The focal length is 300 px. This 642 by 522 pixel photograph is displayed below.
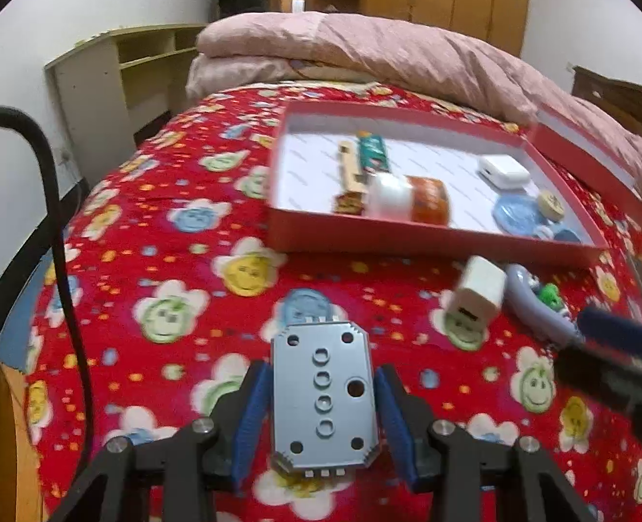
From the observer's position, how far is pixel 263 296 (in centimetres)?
15.4

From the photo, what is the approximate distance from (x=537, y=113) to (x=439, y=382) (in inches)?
24.89

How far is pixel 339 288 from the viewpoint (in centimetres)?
15.9

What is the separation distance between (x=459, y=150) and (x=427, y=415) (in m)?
0.292

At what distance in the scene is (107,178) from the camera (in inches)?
10.40

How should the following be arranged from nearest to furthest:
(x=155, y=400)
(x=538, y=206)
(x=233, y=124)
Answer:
(x=155, y=400) < (x=538, y=206) < (x=233, y=124)

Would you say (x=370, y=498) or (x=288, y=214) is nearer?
(x=370, y=498)

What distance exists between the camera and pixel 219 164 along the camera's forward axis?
231mm

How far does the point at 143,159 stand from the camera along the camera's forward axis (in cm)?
26.6

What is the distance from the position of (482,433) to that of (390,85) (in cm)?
75.9

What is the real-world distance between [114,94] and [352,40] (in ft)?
3.046

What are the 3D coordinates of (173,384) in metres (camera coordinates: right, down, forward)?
(-0.069, 0.056, 0.118)

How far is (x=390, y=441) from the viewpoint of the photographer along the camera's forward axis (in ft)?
0.274

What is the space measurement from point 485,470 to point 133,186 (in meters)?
0.286

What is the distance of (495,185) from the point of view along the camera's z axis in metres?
0.240

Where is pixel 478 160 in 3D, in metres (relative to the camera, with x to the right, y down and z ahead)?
(0.167, -0.112, 0.276)

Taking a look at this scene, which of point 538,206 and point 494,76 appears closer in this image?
point 538,206

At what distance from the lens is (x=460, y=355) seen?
137 mm

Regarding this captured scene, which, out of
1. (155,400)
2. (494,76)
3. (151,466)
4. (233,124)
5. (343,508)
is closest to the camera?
(151,466)

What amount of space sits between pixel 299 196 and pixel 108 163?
1324mm

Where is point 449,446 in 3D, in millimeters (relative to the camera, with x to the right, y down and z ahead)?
(35, 49, 63)

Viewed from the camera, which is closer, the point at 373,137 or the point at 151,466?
the point at 151,466

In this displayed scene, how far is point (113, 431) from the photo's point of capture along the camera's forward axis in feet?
0.314
